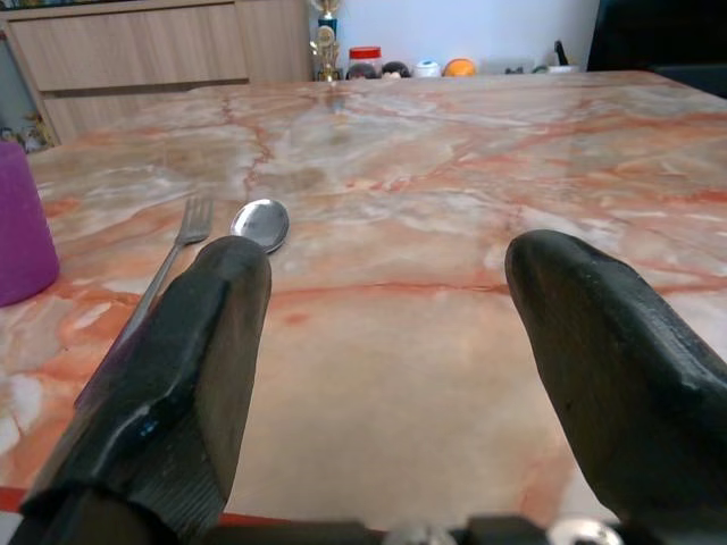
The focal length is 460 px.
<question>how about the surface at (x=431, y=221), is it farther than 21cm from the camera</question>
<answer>yes</answer>
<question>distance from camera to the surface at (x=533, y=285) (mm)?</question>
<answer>93mm</answer>
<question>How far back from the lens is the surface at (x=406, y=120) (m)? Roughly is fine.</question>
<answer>0.59m</answer>
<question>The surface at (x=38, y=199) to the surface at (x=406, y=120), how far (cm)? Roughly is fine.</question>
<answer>43cm</answer>
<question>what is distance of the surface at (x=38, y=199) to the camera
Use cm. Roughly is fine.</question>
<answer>27cm</answer>
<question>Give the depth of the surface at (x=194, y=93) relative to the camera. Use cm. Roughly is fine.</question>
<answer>87cm</answer>
